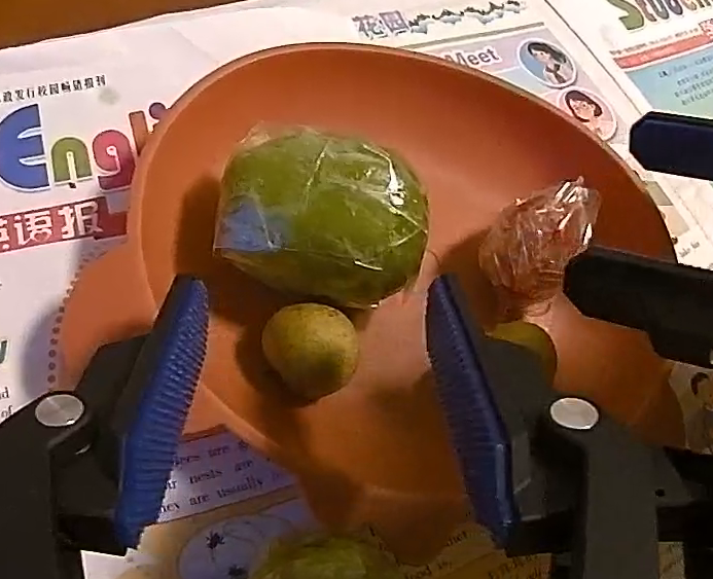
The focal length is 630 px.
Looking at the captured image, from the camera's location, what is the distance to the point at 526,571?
6.21 inches

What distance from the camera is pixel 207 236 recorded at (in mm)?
169

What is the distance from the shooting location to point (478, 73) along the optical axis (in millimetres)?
194

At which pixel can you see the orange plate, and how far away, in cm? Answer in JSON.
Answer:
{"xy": [315, 92], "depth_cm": 18.7}

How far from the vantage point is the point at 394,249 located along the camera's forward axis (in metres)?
0.149

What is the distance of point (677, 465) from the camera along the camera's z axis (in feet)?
0.259

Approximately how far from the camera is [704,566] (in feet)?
0.229

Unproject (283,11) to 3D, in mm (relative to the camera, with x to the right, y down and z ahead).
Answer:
(-27, -102, 217)

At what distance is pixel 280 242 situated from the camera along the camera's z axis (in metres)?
0.146

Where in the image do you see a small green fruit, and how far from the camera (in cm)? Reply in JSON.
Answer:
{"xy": [310, 361], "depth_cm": 15.0}

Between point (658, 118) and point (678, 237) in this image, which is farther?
point (678, 237)

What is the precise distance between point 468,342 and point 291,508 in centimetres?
7.5

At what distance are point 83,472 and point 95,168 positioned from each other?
125mm

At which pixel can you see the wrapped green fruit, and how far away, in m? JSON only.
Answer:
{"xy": [325, 217], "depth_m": 0.145}

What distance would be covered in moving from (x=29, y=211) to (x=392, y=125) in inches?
4.53

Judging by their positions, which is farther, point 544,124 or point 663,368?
point 544,124

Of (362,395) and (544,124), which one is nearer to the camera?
(362,395)

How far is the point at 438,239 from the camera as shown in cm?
19.2

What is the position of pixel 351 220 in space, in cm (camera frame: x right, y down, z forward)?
(-0.1, -1.6, 14.6)
